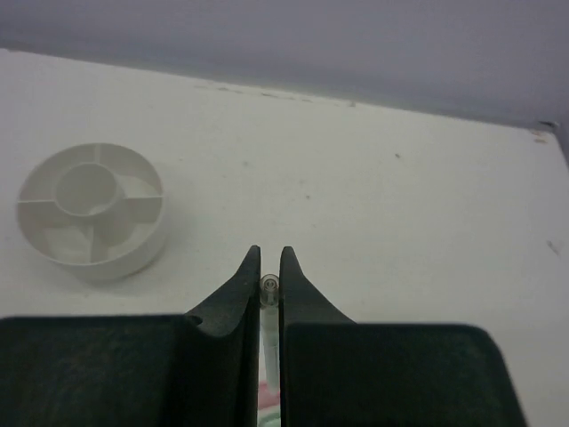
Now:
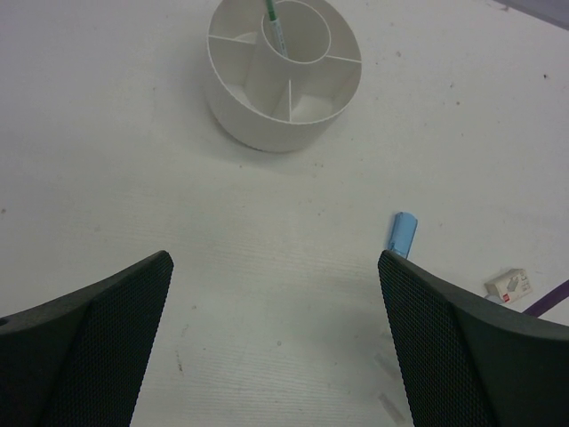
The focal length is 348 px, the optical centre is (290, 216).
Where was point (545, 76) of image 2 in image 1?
[397, 155]
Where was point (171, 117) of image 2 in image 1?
[22, 262]
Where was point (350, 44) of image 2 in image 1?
[156, 181]
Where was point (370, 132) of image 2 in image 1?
[217, 240]
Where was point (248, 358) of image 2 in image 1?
out of view
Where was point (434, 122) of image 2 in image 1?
[283, 218]
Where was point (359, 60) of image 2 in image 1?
[159, 195]
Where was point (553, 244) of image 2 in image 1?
[419, 314]
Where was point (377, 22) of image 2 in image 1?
[225, 141]
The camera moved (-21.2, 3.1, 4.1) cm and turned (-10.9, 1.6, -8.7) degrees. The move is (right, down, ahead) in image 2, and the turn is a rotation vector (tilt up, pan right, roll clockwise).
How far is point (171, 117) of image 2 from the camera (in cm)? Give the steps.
In image 1: (22, 262)
Lens distortion: small
Without the rotation = (22, 262) rotated by (10.9, -1.6, 8.7) degrees = (6, 153)
Parallax in x = 6 − 171 = -165 px
Pixels from centre = 6 − 290 = -284 px
Depth = (focal length × move right − pixels from centre × move ahead) ÷ parallax = (348 × (-21.2) − (-284) × 4.1) ÷ (-165) = (-7377.6 − (-1164.4)) ÷ (-165) = -6213.2 ÷ (-165) = 37.7 cm
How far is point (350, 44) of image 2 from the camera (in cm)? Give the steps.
In image 1: (156, 181)
Lens distortion: small
Without the rotation = (156, 181) rotated by (10.9, -1.6, 8.7) degrees = (151, 89)
Parallax in x = 151 − 350 = -199 px
Pixels from centre = 151 − 290 = -139 px
Depth = (focal length × move right − pixels from centre × move ahead) ÷ parallax = (348 × (-21.2) − (-139) × 4.1) ÷ (-199) = (-7377.6 − (-569.9)) ÷ (-199) = -6807.7 ÷ (-199) = 34.2 cm
